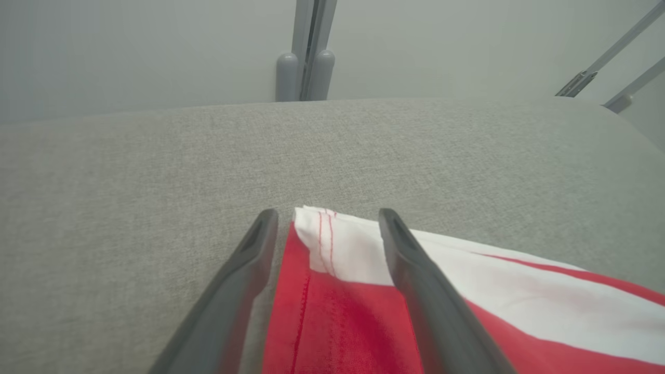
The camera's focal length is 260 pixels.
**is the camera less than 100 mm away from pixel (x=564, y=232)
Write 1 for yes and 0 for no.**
0

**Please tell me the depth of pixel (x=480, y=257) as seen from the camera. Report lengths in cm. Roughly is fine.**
15 cm

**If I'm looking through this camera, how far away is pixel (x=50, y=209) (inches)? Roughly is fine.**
5 in

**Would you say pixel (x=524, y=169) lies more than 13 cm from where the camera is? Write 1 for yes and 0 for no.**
1

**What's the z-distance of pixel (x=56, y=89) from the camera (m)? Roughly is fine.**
0.36 m

